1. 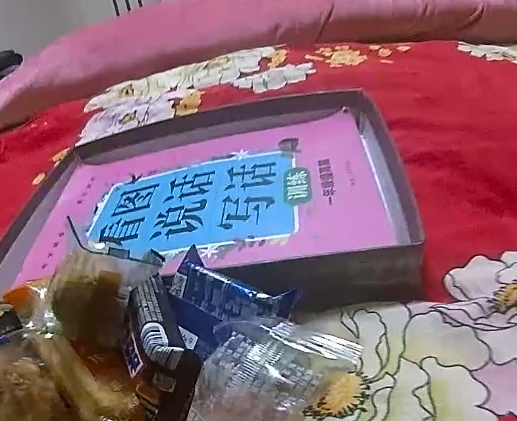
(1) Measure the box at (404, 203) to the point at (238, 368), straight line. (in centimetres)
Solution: 14.7 cm
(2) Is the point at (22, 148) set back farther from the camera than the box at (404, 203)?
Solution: yes
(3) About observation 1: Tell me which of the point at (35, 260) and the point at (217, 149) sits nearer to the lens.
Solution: the point at (35, 260)
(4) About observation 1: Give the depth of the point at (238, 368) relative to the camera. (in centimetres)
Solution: 12.2 cm
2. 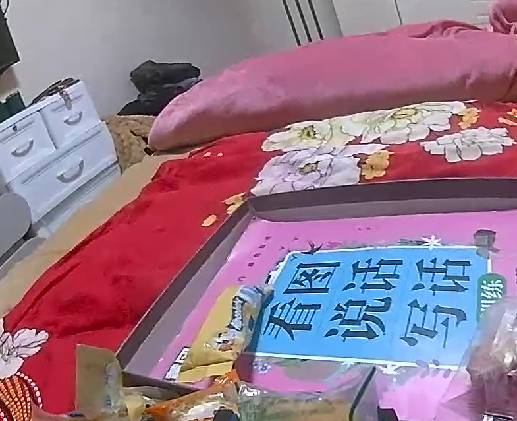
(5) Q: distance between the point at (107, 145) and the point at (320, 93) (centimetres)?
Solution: 130.0 cm
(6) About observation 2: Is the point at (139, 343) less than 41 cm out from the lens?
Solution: yes
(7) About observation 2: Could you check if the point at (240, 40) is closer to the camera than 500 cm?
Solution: yes
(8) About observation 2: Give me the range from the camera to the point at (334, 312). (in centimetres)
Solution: 26.2 cm
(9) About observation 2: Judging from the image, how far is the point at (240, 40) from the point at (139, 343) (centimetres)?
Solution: 337.7 cm
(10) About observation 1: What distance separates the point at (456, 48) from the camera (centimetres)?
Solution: 51.2 cm
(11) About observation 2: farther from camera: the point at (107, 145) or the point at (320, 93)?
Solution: the point at (107, 145)
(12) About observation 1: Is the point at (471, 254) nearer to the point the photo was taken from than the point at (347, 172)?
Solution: yes
